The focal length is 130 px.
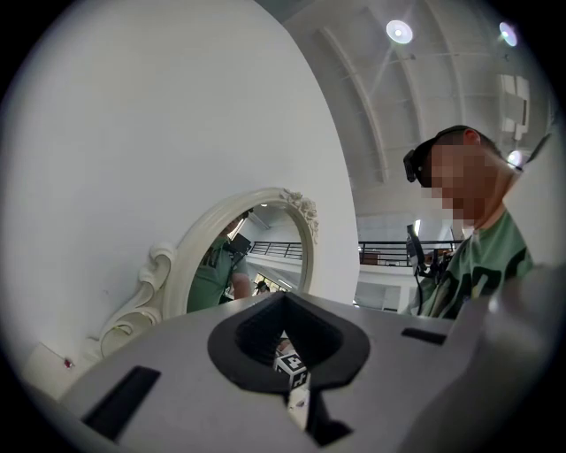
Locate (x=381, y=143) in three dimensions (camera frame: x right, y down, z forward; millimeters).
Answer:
(3201, -2690, 3387)

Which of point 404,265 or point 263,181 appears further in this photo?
point 404,265

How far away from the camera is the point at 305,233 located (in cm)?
58.6

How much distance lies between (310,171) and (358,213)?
5.37m

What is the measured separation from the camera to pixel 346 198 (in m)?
1.26

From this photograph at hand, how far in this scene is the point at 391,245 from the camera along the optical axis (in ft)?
10.95

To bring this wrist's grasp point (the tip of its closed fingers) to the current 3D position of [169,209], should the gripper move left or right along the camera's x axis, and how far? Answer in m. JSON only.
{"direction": "left", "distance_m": 0.253}

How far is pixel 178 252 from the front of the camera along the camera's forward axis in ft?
0.71

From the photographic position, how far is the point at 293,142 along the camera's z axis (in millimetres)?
590

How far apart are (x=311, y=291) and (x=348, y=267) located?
33.05 inches

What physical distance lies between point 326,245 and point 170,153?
0.84 meters

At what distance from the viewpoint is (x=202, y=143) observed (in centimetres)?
28.3

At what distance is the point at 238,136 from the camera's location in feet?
1.19

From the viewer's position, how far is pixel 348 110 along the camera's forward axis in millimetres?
3126

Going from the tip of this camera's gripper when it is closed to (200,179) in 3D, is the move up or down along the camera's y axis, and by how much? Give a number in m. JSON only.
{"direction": "up", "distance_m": 0.167}

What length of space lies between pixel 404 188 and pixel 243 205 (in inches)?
228.03

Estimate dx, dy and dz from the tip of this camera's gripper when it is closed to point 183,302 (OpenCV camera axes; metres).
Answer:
(-0.210, 0.101, 0.100)

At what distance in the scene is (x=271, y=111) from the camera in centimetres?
47.9

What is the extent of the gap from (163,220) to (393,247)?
15.511ft

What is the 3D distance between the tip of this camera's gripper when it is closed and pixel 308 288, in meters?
0.52

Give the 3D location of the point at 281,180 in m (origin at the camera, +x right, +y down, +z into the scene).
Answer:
(-0.008, -0.177, 0.510)

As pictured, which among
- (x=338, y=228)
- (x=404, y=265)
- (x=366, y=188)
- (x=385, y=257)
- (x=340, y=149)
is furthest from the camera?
(x=366, y=188)

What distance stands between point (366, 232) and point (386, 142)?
369.3 centimetres

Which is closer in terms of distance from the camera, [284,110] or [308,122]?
[284,110]

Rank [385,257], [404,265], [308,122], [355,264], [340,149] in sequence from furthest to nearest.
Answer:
[385,257] → [404,265] → [355,264] → [340,149] → [308,122]

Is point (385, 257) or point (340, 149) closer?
point (340, 149)

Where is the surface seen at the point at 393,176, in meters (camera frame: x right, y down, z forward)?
(3.898, -1.747, 3.782)
